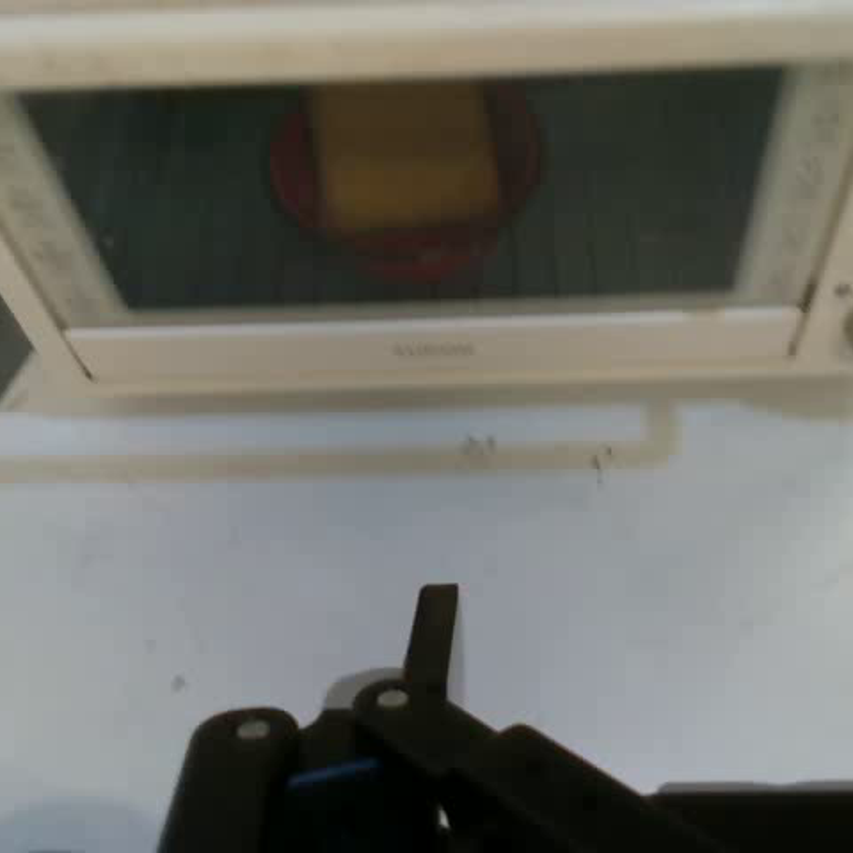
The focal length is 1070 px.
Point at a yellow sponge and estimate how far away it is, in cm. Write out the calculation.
Location: (404, 150)
Opposite edges: (318, 162), (491, 144)
Size in the image = sqrt((491 - 318)^2 + (162 - 144)^2) = 174 px
Actual size ≈ 8.1 cm
Depth = focal length * actual size / size in the image = 1070 * 8.1 / 174 = 49.8 cm
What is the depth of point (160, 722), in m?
0.541
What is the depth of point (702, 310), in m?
0.574
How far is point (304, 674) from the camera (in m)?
0.552
